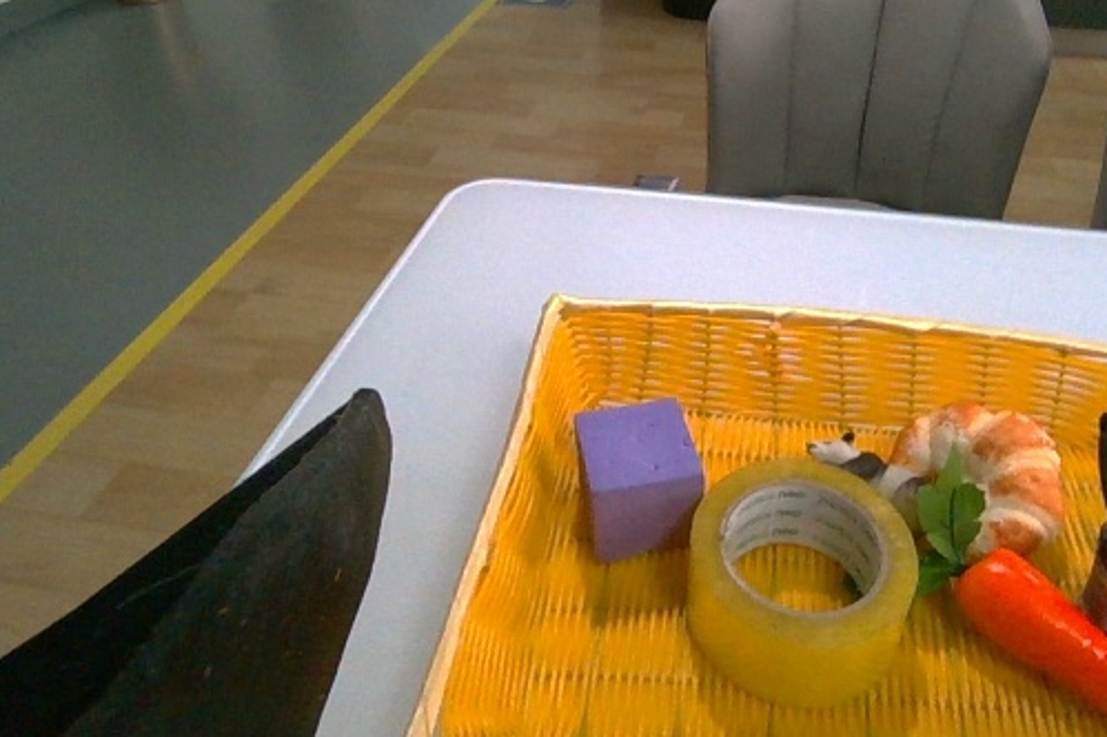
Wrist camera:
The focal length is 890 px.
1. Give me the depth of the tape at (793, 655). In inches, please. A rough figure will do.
approx. 15 inches
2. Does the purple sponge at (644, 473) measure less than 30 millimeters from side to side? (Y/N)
N
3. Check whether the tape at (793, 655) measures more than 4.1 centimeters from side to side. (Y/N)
Y
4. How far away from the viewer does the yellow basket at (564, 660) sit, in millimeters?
approx. 426 millimeters
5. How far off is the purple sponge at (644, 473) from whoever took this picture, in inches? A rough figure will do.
approx. 17 inches
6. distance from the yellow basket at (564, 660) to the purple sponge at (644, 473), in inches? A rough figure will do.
approx. 4 inches
